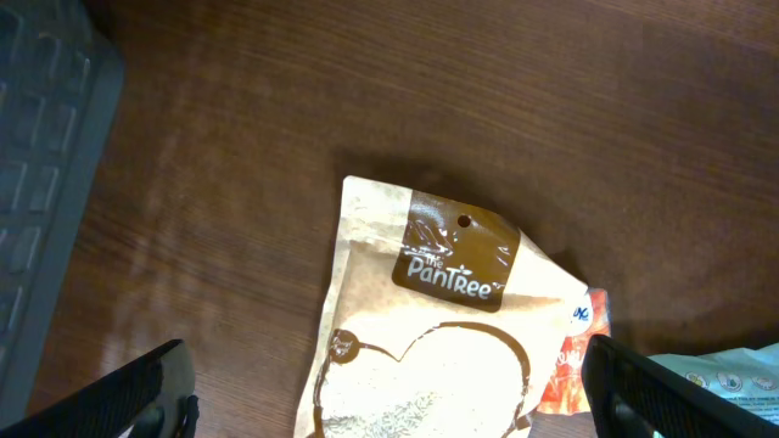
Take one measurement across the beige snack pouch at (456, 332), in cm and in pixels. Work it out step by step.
True size ≈ 15.1 cm
Opposite edges: (323, 306), (557, 353)
Size in the image = sqrt((557 - 323)^2 + (353 - 306)^2) = 239 px
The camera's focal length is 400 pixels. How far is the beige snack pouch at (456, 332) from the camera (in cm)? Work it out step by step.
Depth = focal length * true size / size in the image = 400 * 15.1 / 239 = 25.3 cm
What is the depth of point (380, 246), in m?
0.26
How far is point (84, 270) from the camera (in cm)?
27.7
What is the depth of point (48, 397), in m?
0.28
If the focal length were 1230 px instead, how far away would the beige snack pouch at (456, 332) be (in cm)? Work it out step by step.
Depth = focal length * true size / size in the image = 1230 * 15.1 / 239 = 77.7 cm
